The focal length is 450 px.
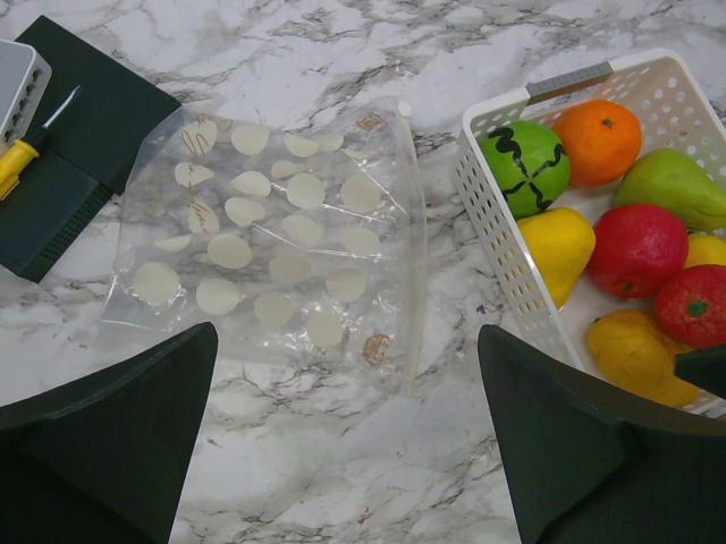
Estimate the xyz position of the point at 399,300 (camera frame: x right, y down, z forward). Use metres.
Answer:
(0.029, 0.021, 0.397)

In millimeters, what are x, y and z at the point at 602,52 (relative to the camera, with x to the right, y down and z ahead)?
(255, -243, 475)

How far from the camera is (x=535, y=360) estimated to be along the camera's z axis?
0.351ft

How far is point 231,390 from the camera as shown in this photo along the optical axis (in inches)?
14.57

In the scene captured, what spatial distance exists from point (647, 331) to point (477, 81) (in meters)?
0.288

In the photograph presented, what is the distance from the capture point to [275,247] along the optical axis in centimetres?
31.1

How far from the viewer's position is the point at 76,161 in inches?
14.91

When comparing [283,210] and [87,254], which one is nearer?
[283,210]

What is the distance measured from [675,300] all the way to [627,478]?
1.041ft

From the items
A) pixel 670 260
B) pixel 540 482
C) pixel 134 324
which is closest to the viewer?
pixel 540 482

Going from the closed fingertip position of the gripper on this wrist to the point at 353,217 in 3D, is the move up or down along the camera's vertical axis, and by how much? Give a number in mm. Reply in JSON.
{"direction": "up", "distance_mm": 65}

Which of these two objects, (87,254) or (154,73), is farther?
(154,73)

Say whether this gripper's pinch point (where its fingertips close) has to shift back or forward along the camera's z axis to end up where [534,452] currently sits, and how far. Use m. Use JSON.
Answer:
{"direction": "back", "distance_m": 0.047}

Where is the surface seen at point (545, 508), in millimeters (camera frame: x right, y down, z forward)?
(39, 50, 96)

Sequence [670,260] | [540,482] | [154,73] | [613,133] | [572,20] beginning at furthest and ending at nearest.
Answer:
[572,20] → [154,73] → [613,133] → [670,260] → [540,482]

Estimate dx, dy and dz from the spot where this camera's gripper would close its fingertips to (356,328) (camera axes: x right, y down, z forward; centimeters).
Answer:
(-0.2, 2.5, 24.0)

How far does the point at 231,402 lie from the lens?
14.48 inches

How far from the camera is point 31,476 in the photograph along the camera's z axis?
67 mm

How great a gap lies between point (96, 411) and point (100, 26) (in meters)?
0.499

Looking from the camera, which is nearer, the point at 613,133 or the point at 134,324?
the point at 134,324

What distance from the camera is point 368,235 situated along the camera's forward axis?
13.67 inches

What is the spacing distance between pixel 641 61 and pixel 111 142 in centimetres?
46.1

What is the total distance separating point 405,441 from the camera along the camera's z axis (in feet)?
1.216

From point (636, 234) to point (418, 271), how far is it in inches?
7.03

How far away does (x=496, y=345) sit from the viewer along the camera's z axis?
131mm

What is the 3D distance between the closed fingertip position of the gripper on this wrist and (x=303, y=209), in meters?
0.199

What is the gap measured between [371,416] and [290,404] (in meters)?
0.068
